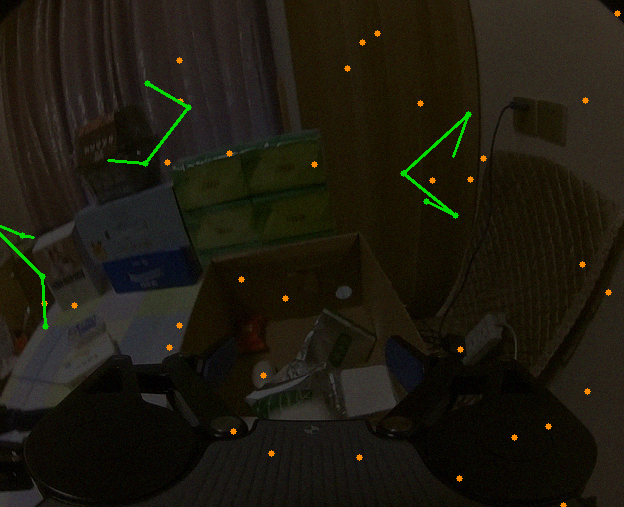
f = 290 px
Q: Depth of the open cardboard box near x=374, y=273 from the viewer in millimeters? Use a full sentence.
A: The open cardboard box near x=374, y=273 sits 339 millimeters from the camera.
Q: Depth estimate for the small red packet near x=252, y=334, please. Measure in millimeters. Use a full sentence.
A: The z-distance from the camera to the small red packet near x=252, y=334 is 407 millimeters.
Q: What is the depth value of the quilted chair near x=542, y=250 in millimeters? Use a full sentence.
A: The quilted chair near x=542, y=250 has a depth from the camera of 460 millimeters.
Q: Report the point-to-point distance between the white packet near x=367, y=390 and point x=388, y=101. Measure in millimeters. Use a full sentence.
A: The distance separating the white packet near x=367, y=390 and point x=388, y=101 is roughly 625 millimeters.
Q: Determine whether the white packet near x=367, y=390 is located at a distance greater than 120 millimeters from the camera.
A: Yes
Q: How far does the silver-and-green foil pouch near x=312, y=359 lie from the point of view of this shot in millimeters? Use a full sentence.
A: The distance between the camera and the silver-and-green foil pouch near x=312, y=359 comes out to 333 millimeters.
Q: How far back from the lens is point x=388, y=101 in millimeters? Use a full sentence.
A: From the viewpoint of this photo, point x=388, y=101 is 597 millimeters away.
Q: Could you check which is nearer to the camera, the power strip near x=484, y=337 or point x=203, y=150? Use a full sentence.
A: In this photo, of the power strip near x=484, y=337 and point x=203, y=150, the one closer to the camera is the power strip near x=484, y=337.
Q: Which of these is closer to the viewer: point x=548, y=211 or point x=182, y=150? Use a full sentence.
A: When point x=548, y=211 and point x=182, y=150 are compared by distance to the camera, the closer is point x=548, y=211.
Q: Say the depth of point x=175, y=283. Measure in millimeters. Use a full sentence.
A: Seen from the camera, point x=175, y=283 lies at a depth of 569 millimeters.
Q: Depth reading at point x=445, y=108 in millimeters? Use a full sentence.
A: The distance from the camera to point x=445, y=108 is 615 millimeters.
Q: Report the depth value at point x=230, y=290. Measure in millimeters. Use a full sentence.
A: In camera coordinates, point x=230, y=290 has a depth of 414 millimeters.
